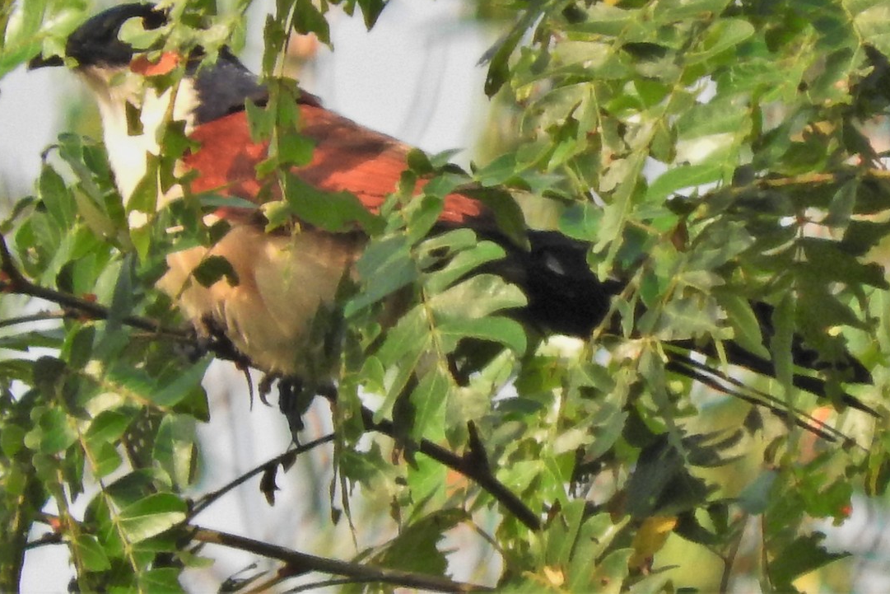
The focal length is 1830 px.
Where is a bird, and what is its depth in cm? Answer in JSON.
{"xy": [313, 252], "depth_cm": 82.9}
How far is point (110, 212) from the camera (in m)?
0.62
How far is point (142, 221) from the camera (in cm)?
63.0
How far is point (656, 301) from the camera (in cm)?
61.4
